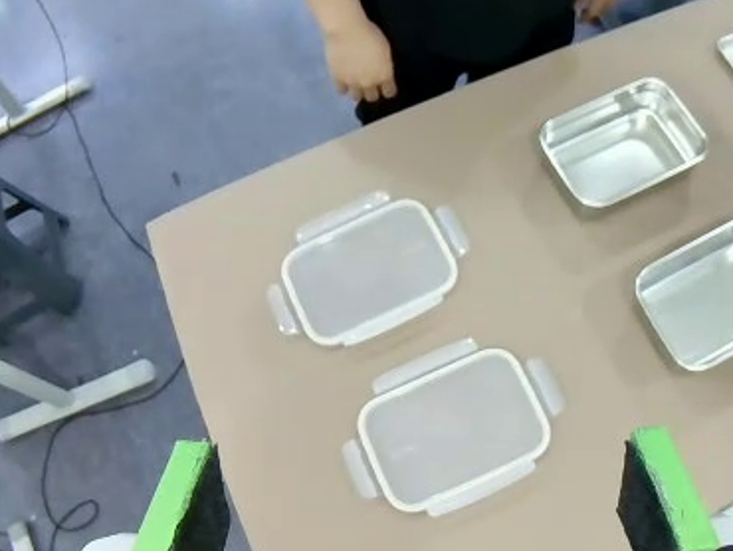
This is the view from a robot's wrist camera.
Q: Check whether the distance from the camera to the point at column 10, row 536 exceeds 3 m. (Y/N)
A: N
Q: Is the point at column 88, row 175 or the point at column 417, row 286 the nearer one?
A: point at column 417, row 286
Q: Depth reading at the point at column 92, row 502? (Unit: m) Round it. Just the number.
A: 1.7
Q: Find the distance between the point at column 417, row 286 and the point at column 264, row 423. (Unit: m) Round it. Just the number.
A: 0.2
